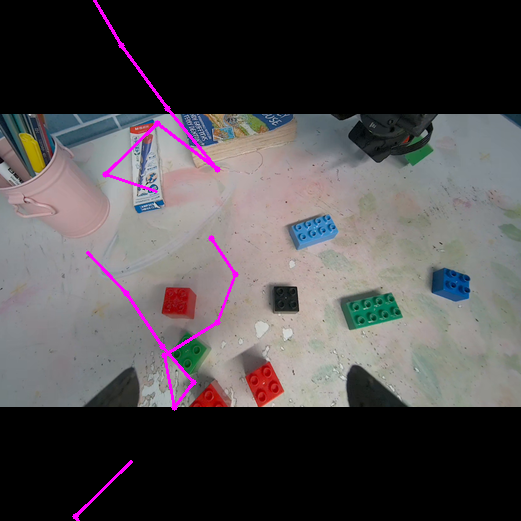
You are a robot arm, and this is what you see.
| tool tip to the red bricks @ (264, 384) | 164 mm |
